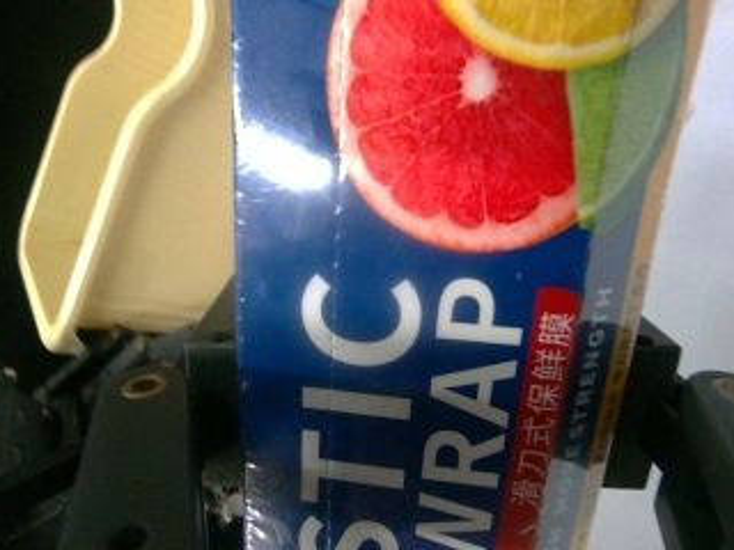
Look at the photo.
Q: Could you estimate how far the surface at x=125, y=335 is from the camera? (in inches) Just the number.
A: 11
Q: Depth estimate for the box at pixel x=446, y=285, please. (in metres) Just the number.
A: 0.06
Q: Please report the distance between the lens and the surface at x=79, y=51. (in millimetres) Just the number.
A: 888
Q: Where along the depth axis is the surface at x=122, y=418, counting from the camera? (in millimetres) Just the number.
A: 64
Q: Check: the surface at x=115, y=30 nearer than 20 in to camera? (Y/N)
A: Y
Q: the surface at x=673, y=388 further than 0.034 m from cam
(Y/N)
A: Y
